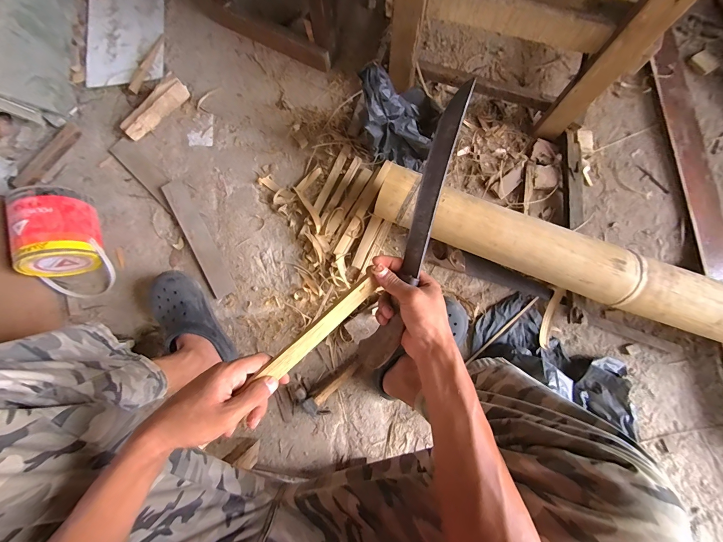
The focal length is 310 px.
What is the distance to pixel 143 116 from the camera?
0.812 m

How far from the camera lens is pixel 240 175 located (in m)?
0.814

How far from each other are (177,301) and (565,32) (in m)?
0.938

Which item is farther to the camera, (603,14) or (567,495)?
(603,14)

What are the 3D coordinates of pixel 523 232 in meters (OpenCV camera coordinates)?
(0.322, -0.077, 0.616)

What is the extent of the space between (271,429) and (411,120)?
0.766 m

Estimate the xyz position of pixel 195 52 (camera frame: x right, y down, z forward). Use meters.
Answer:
(-0.480, -0.631, 0.896)

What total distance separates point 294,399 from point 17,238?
0.662 metres

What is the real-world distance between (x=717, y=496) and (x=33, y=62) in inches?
75.50

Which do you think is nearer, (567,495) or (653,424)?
(567,495)

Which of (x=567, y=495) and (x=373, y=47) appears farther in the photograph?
(x=373, y=47)

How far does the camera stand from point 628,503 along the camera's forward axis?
0.269 m

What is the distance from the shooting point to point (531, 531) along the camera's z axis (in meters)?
0.269

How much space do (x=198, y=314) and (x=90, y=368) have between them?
0.242 metres

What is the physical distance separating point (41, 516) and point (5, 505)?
0.032m

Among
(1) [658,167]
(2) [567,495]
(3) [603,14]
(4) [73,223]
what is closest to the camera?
(2) [567,495]

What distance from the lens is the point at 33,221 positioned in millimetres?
642

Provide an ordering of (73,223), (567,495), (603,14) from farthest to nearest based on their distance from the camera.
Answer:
1. (73,223)
2. (603,14)
3. (567,495)

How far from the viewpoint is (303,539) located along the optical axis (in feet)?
1.209

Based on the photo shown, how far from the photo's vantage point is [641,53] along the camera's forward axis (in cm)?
53.5

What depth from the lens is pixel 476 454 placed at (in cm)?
29.7

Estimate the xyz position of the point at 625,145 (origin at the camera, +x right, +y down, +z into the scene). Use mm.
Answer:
(671, -317, 787)

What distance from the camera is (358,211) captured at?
771 millimetres
